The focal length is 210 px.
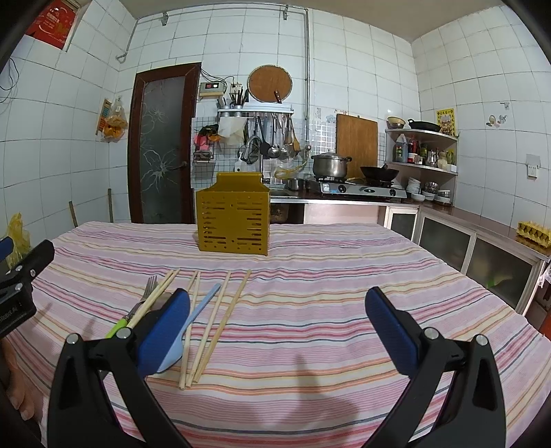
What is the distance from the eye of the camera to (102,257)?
0.34 meters

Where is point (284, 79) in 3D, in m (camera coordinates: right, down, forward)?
(0.069, -1.222, 1.467)

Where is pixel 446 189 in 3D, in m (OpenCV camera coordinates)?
(1.580, -0.340, 1.486)

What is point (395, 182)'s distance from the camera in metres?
1.72

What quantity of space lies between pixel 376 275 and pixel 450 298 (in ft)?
0.47

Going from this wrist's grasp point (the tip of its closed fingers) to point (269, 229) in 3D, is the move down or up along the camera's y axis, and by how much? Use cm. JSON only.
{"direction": "up", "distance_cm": 2.9}

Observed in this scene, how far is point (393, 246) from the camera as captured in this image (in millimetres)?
454

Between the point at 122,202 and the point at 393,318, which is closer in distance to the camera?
the point at 393,318

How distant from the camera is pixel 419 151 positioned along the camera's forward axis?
1.59 metres

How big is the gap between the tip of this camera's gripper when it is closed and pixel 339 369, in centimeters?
12.2

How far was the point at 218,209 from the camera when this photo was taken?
417mm

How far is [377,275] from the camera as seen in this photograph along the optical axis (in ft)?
1.10

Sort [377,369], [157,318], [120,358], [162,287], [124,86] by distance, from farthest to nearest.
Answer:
[124,86] > [162,287] > [377,369] > [157,318] > [120,358]

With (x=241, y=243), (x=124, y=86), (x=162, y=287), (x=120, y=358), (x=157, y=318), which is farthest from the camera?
(x=124, y=86)

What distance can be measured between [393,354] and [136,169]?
6.630ft

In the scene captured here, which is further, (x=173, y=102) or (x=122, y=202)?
(x=122, y=202)

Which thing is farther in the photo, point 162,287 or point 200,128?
point 200,128

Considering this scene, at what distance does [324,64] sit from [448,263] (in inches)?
74.86

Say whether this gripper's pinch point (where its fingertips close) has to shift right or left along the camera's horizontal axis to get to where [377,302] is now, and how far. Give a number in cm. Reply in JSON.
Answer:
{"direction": "right", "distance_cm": 4.8}

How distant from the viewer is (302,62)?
1.45 metres

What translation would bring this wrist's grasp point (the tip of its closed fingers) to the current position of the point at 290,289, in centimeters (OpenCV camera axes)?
(2.0, 5.7, 17.7)

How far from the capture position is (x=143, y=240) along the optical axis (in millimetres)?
461

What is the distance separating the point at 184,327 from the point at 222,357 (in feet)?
0.20

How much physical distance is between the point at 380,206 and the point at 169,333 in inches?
58.47

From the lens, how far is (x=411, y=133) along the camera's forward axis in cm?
152.9

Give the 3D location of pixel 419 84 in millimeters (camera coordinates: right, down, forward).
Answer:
(1623, -1604, 1571)

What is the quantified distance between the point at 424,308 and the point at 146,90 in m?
2.21
